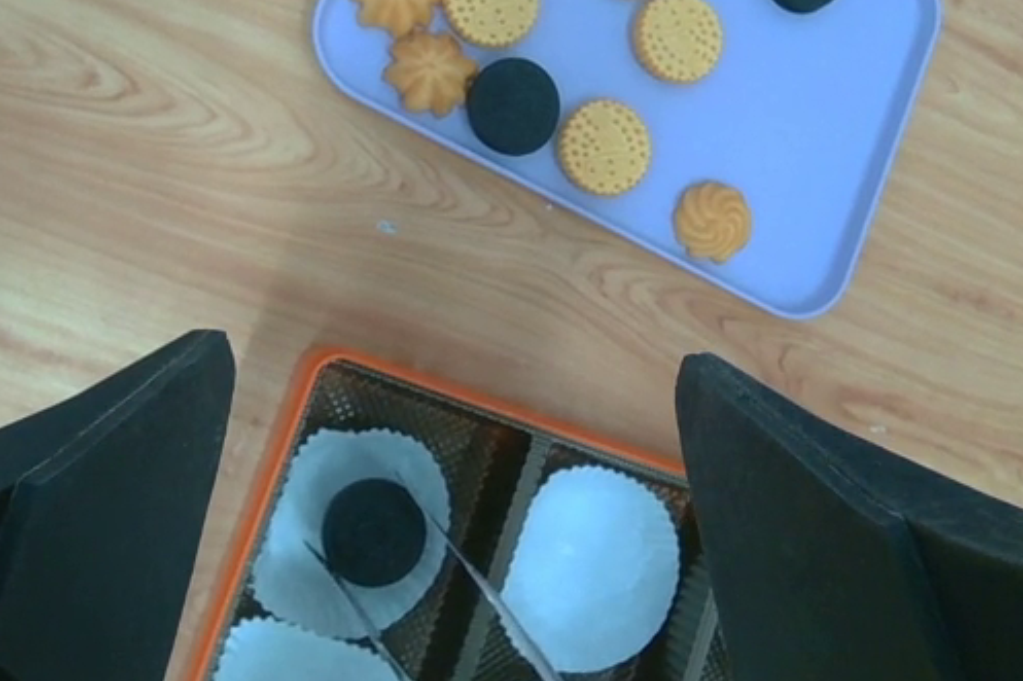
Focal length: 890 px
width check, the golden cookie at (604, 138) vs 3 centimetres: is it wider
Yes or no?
yes
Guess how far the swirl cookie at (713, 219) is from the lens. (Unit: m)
About 0.457 metres.
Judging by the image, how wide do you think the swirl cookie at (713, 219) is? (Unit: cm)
About 4.2 centimetres across.
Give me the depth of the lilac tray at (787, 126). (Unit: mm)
Its depth is about 478 millimetres.
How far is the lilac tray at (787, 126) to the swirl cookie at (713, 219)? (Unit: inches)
2.8 inches
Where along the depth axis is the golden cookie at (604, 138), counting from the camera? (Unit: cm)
The camera is 44.0 centimetres from the golden cookie at (604, 138).
